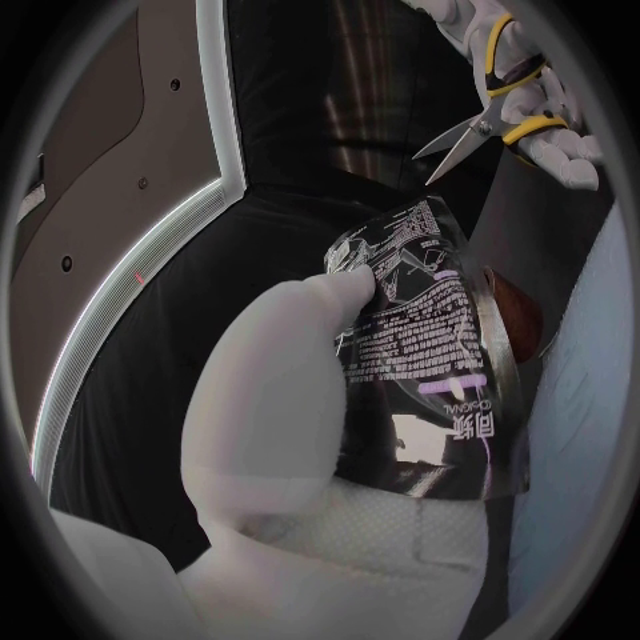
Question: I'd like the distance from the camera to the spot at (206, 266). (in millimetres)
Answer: 899 millimetres.

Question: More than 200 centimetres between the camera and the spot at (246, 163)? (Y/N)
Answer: N.

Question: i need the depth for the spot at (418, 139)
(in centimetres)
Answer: 63.9 centimetres.

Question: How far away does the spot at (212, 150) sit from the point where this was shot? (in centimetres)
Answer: 90.3 centimetres.

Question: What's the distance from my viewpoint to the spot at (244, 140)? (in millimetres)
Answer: 994 millimetres.

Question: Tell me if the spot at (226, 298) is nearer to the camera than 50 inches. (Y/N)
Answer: Y.

